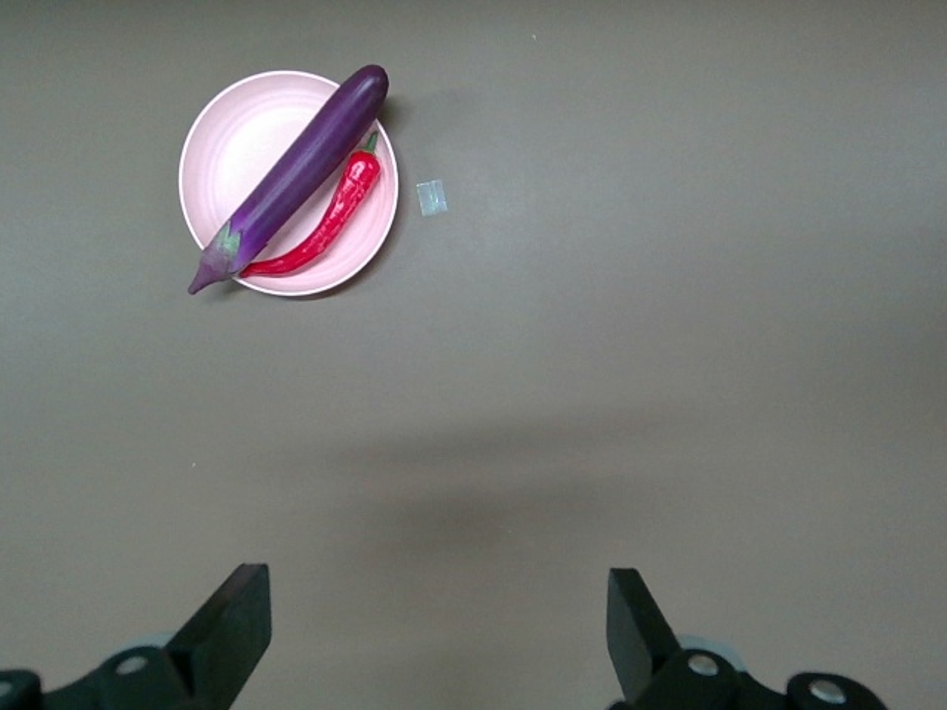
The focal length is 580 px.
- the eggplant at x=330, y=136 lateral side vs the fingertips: left
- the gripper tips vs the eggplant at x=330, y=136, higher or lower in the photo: lower
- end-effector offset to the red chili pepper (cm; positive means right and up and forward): -9, 20, 37
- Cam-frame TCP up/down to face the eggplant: up
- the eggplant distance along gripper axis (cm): 34
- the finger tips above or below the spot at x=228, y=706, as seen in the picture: above
